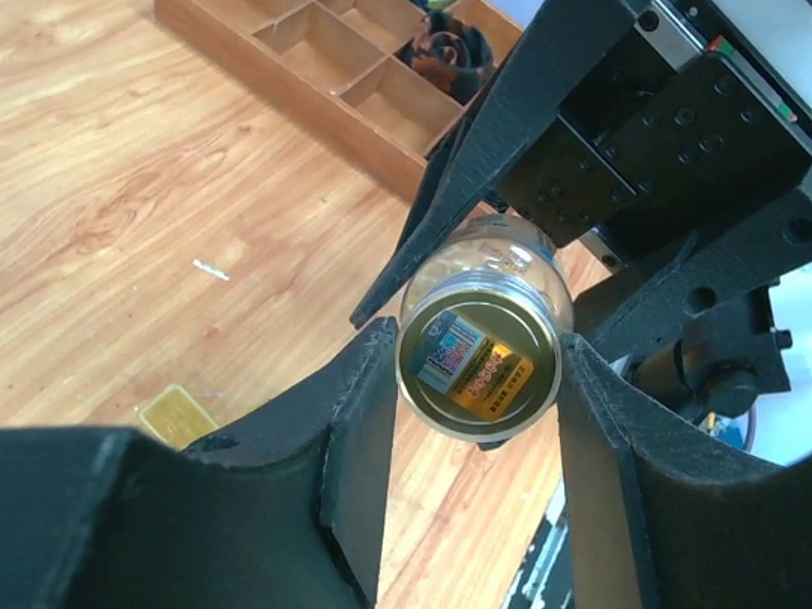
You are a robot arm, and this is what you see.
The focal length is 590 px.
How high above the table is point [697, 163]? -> 30.5 centimetres
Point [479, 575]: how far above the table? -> 0.0 centimetres
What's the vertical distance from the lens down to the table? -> 39.4 centimetres
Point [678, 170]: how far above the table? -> 29.9 centimetres
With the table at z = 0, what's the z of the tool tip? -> 27.0 centimetres
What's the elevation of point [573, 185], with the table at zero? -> 26.8 centimetres
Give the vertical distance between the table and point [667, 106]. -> 31.3 centimetres
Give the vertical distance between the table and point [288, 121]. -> 0.0 centimetres
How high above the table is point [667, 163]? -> 29.9 centimetres
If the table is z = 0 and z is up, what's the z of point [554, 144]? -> 27.6 centimetres
